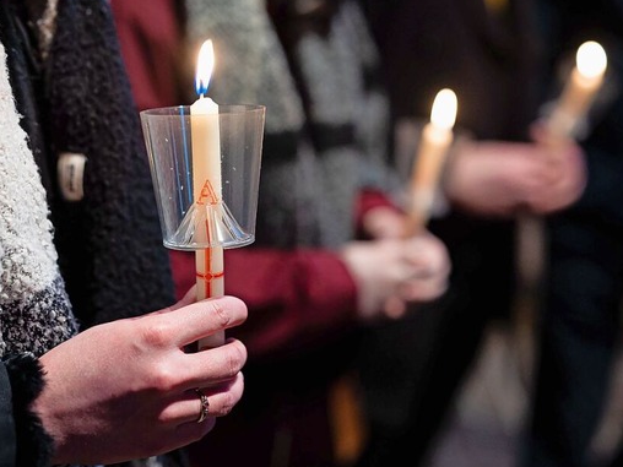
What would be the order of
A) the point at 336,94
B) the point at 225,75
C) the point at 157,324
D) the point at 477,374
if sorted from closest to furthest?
the point at 157,324, the point at 225,75, the point at 336,94, the point at 477,374

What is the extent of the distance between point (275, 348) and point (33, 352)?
12.3 inches

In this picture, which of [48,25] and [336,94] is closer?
[48,25]

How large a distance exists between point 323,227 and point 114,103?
343mm

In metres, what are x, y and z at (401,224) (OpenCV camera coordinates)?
(0.08, -0.01, 0.84)

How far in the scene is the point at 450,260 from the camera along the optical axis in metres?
1.03

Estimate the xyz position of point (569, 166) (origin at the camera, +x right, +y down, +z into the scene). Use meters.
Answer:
(0.29, -0.08, 1.03)

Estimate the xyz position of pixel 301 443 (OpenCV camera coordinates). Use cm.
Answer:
(-1, 17, 74)

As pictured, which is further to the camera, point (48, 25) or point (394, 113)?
point (394, 113)

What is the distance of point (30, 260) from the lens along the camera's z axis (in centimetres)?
36

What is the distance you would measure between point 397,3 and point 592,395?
0.60m

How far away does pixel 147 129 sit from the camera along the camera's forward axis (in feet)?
1.13

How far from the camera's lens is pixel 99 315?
0.41m

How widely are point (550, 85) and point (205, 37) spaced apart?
24.9 inches

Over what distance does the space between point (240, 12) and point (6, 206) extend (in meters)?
0.30

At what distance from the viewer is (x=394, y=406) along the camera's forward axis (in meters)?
1.03

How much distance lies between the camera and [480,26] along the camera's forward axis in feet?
3.13

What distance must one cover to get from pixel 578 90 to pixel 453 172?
17 centimetres

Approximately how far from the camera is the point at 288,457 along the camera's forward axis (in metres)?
0.72

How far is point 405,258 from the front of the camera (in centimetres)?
79

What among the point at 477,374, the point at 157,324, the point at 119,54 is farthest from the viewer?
the point at 477,374

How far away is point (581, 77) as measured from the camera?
34.4 inches
